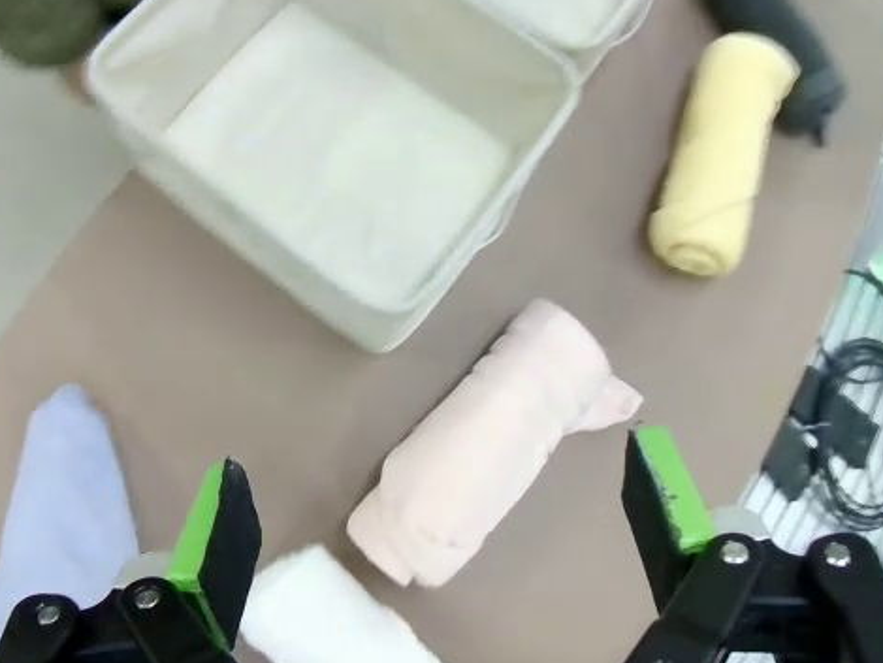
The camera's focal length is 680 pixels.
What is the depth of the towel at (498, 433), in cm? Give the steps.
Real size ≈ 21.6 cm
Opposite edges: (366, 553), (597, 345)
Apparent size = sqrt((597 - 366)^2 + (553 - 345)^2) = 311 px
Distance from the camera = focal length * real size / apparent size = 680 * 21.6 / 311 = 47.2 cm
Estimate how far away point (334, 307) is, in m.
0.468
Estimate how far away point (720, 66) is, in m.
0.523
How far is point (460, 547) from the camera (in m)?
0.433
